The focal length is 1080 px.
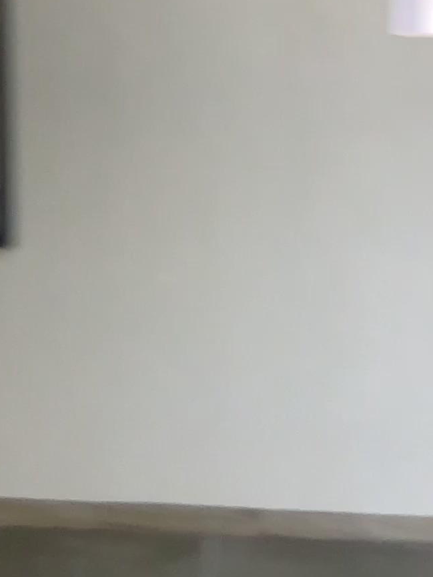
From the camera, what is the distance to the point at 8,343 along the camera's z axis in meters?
3.30

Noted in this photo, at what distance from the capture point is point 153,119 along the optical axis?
10.2ft

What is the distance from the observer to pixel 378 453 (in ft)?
10.9

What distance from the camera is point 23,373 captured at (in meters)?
3.32

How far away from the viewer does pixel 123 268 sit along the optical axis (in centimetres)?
322

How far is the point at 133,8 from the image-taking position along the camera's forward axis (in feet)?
9.92

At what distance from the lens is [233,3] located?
3.00 m

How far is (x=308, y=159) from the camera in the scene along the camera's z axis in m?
3.11

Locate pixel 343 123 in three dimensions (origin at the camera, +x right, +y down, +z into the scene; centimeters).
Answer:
(37, -47, 308)

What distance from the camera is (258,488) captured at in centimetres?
338
